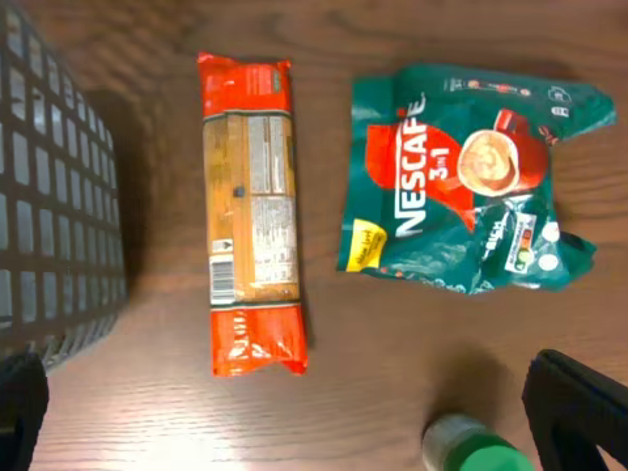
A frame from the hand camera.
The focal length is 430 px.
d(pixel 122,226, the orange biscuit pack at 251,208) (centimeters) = 13.8
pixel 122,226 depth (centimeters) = 41.5
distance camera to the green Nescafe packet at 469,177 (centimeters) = 35.9
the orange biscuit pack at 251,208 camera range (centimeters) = 38.9
